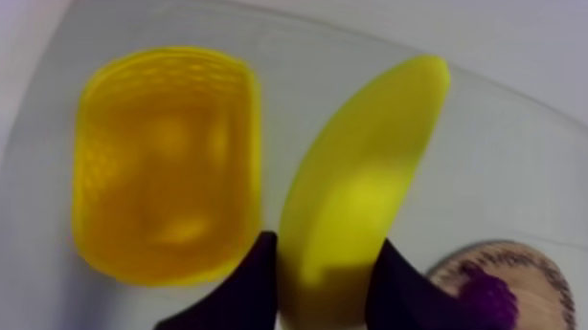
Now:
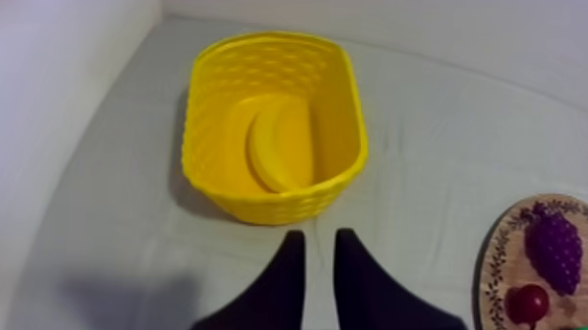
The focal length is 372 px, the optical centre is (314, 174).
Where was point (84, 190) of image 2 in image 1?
[9, 206]
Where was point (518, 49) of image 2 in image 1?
[513, 53]
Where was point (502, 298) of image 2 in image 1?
out of view
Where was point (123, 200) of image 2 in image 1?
[42, 220]
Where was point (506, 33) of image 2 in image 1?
[500, 35]
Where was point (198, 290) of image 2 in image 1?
[113, 318]
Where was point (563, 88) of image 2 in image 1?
[561, 101]
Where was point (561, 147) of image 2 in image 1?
[538, 178]
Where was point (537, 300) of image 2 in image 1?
out of view
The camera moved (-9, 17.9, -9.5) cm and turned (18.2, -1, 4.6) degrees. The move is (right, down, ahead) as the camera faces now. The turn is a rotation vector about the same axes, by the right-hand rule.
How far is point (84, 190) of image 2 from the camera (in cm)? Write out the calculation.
In image 1: (9, 206)
Lens distortion: too large to triangulate
Estimated depth ≈ 45.8 cm
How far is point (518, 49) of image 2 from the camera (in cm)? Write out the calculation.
In image 1: (513, 53)
Lens distortion: too large to triangulate
Estimated depth ≈ 55.7 cm
